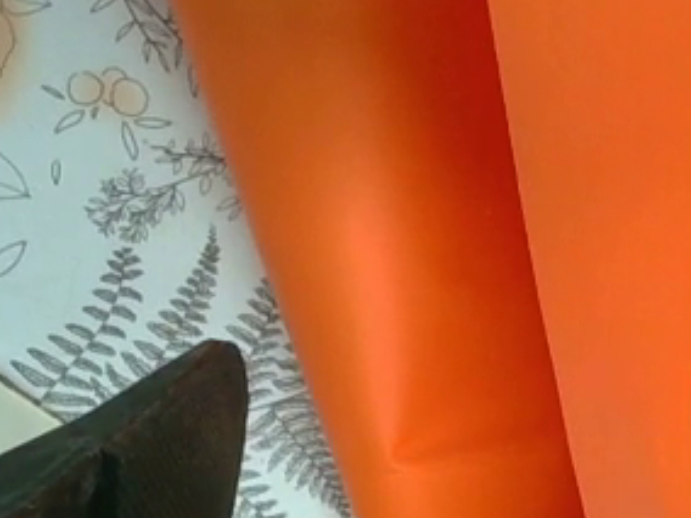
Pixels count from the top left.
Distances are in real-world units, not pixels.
The straight-line distance between point (100, 103) and point (113, 13) is 2.3 centimeters.
Subtracting the depth of point (349, 44) from that of point (113, 13) gives 3.7 centimeters.
Point (74, 390) appears at a camera distance of 25.2 centimeters.
